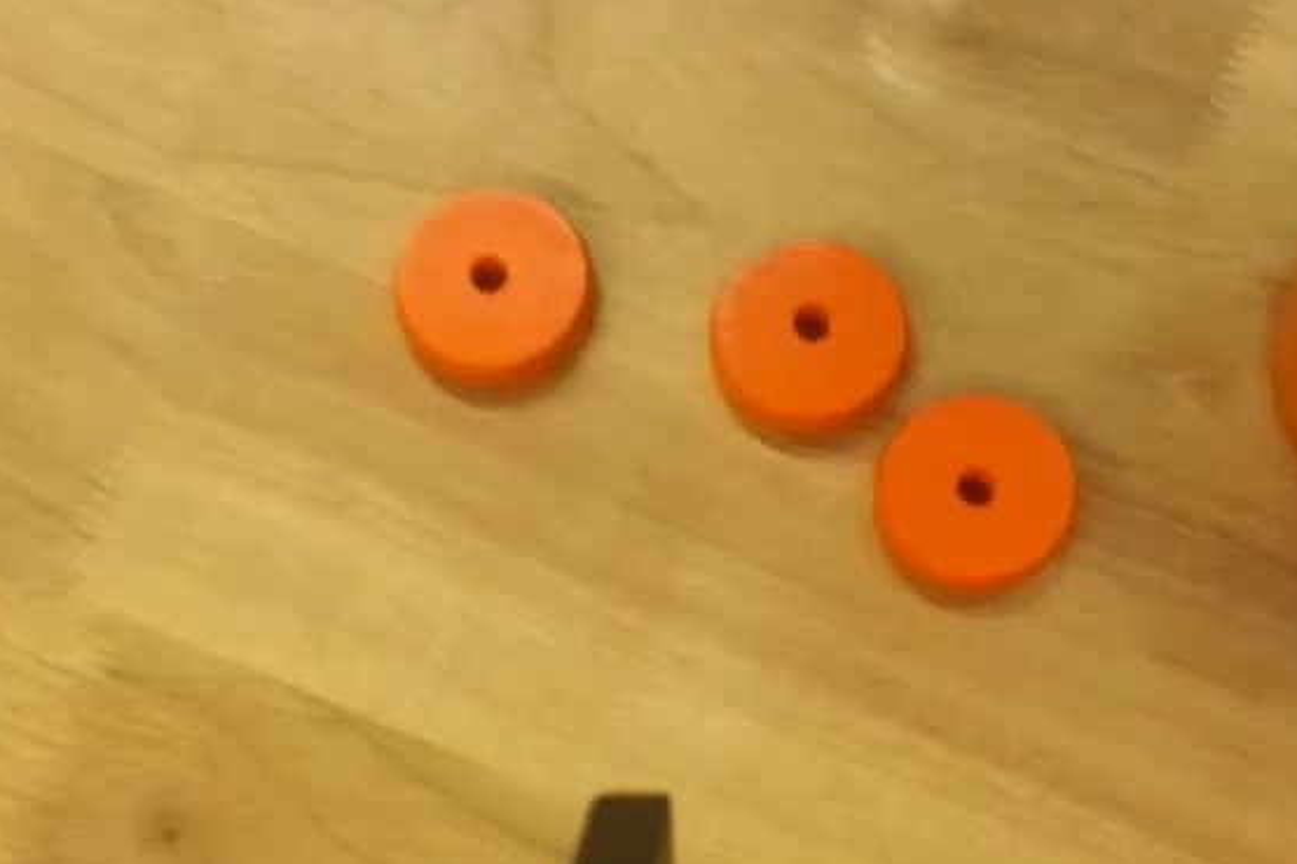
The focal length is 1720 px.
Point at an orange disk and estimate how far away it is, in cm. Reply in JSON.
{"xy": [970, 478], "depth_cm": 31.9}
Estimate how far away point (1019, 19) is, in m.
0.339
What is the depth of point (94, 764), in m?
0.306
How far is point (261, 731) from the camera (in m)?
0.309
